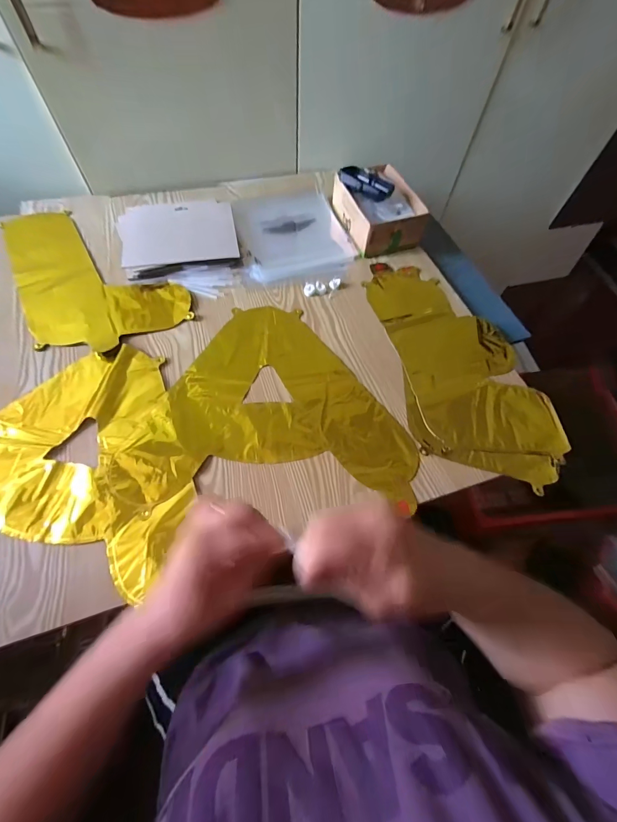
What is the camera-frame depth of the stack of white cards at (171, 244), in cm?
61.7
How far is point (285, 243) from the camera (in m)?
0.66
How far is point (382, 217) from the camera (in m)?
0.63
